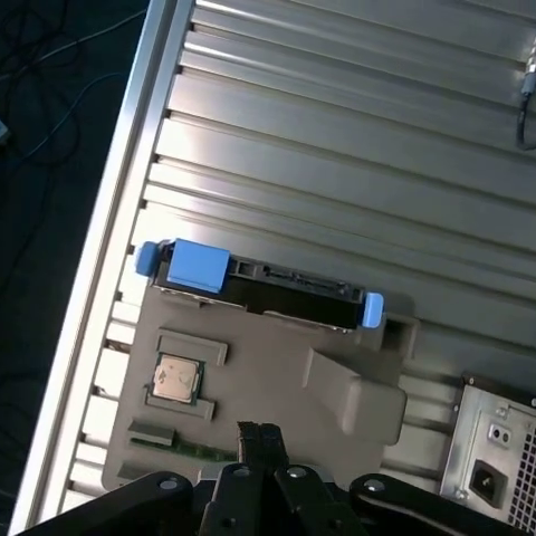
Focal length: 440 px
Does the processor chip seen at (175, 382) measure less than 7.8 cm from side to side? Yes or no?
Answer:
yes
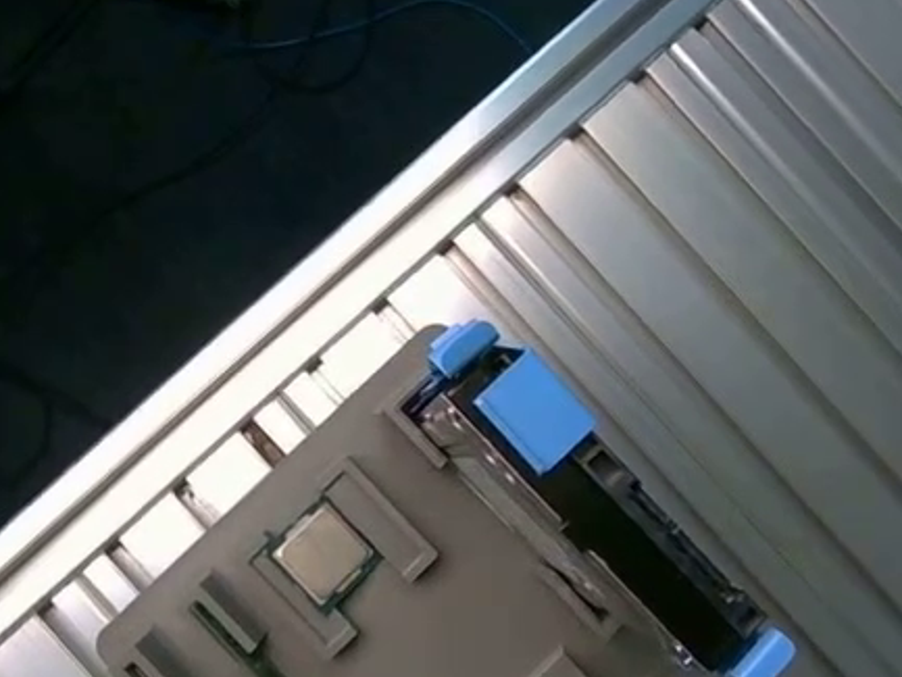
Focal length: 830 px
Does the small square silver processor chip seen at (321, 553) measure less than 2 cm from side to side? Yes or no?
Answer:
no
